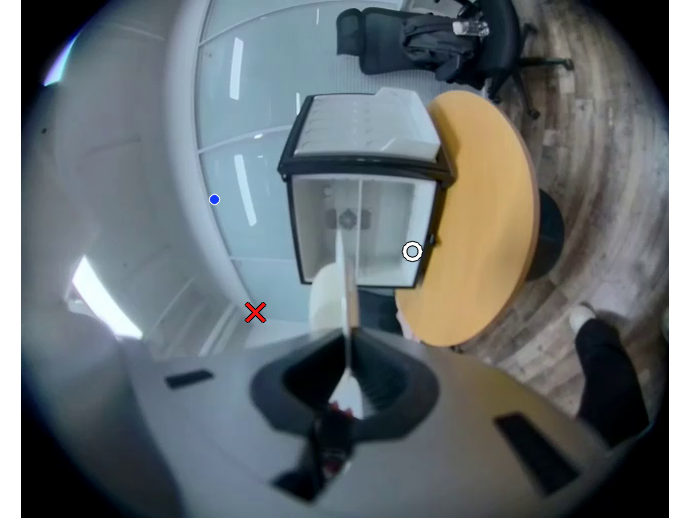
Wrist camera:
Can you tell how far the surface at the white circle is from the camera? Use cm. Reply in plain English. Around 53.5 cm.
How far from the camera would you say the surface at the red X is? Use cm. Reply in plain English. Looks like 188.8 cm.
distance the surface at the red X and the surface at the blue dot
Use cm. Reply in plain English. About 154.0 cm apart.
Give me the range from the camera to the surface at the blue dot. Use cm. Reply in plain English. That's 106.3 cm.
